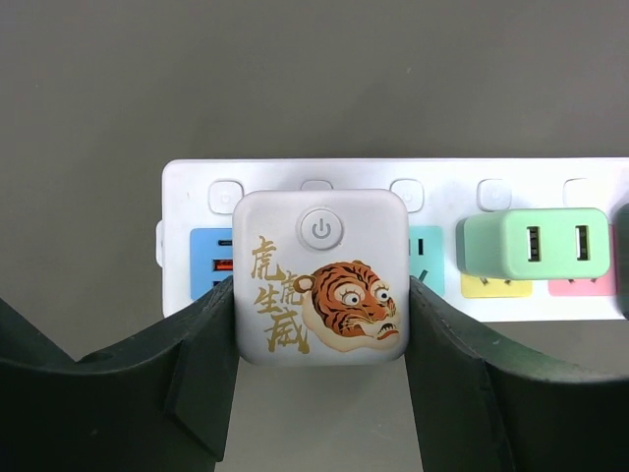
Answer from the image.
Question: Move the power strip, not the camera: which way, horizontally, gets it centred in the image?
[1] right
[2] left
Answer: 2

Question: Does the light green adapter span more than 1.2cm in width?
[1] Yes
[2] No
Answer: 1

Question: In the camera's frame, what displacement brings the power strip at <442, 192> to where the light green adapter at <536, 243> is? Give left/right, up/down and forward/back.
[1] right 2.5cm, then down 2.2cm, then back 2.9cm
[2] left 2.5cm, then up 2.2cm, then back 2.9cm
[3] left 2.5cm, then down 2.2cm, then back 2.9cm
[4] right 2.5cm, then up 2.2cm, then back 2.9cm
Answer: 1

